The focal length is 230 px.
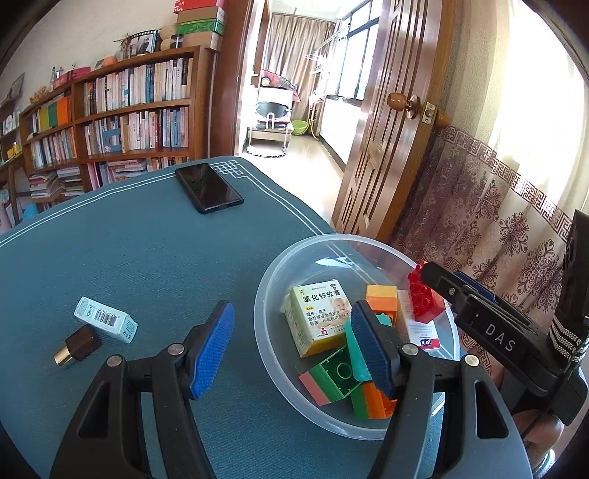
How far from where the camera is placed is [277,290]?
19.9cm

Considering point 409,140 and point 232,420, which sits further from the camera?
point 409,140

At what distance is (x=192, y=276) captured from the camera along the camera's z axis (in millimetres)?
230

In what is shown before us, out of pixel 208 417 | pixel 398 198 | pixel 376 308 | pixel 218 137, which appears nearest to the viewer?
pixel 208 417

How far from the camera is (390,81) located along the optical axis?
67.6 centimetres

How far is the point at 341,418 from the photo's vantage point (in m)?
0.140

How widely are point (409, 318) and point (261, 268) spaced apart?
0.174m

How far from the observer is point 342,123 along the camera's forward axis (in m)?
3.090

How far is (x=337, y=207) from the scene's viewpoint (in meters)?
1.609

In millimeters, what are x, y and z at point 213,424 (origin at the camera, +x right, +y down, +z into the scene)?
(-61, 140, 129)

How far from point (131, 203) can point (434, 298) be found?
0.446m

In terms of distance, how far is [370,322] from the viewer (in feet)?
0.306

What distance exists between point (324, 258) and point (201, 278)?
0.139 meters

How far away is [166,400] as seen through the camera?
0.157ft

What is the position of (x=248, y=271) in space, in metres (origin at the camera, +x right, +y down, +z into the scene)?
(-0.048, 0.029, 0.251)

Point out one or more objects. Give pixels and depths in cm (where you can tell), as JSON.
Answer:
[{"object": "yellow ointment box", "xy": [318, 315], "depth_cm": 16.9}, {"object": "black phone", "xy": [208, 188], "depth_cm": 36.0}, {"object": "red brick", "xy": [423, 297], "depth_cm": 20.1}, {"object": "small white barcode box", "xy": [105, 319], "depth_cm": 14.5}, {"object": "teal case", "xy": [355, 348]}, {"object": "clear plastic bowl", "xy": [313, 245]}]

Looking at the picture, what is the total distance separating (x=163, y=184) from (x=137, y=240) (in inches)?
6.29
